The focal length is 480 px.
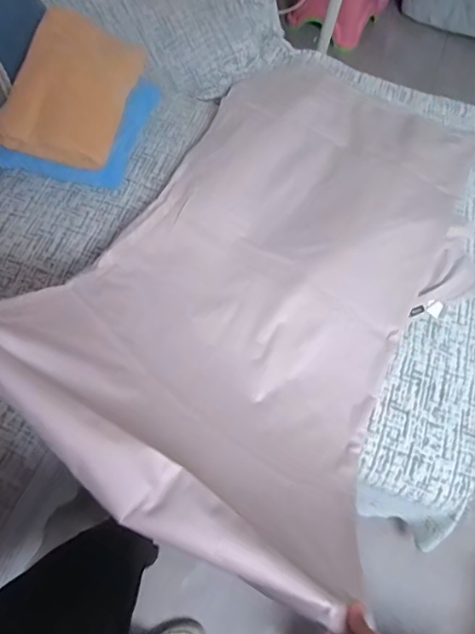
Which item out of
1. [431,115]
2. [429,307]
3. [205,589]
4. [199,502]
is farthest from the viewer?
[431,115]

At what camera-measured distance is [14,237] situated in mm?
1101

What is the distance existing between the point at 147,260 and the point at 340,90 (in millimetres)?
777

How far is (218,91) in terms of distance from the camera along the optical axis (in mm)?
1295

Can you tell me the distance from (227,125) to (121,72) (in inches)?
10.95

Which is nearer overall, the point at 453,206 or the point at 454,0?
the point at 453,206

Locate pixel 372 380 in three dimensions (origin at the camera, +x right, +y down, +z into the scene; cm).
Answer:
(26.7, 12.3, 96.6)

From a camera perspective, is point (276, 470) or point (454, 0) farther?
point (454, 0)

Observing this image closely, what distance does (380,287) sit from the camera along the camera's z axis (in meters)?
1.039

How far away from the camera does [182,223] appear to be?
105.8 centimetres

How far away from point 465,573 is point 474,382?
558mm

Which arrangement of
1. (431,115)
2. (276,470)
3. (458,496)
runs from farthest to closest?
(431,115) > (458,496) > (276,470)

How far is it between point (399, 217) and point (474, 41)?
1.606 meters

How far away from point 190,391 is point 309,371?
24.4cm

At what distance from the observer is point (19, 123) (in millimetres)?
1031

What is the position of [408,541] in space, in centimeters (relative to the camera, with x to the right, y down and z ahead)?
(43.5, 56.6, 125.4)

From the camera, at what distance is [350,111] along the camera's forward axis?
1.276m

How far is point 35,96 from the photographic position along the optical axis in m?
1.014

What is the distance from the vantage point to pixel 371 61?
2109 millimetres

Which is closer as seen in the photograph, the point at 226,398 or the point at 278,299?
the point at 226,398

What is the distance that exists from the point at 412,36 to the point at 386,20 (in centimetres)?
34.1

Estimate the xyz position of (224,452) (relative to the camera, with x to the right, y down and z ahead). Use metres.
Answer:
(-0.021, 0.219, 0.797)

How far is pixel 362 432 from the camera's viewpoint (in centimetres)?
93.8
